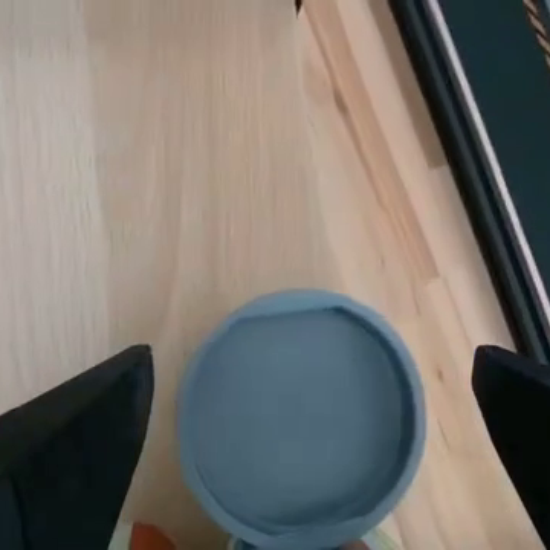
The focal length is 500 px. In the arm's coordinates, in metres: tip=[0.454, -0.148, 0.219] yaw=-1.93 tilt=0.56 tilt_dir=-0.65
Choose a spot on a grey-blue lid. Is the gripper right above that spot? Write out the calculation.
Grey-blue lid: at (300, 407)
Spot straight below the gripper: (301, 362)
Error right in the image ≈ 0.000 m
Error up in the image ≈ -0.011 m
Image right, in the arm's axes = (cos(yaw), sin(yaw)) = (cos(-1.93), sin(-1.93)) = (-0.352, -0.936)
Image up, in the arm's axes = (-sin(yaw), cos(yaw)) = (0.936, -0.352)
Move = error right * image right + error up * image up = 0.000 * (-0.352, -0.936) + (-0.011) * (0.936, -0.352) = (-0.010, 0.004) m
New position = tip + move = (0.454, -0.148) + (-0.010, 0.004) = (0.444, -0.144) m
Distance to move = sqrt((-0.010)^2 + 0.004^2) = 0.011 m
Lined up (within 0.02 m)? 0.011 < 0.02, so yes
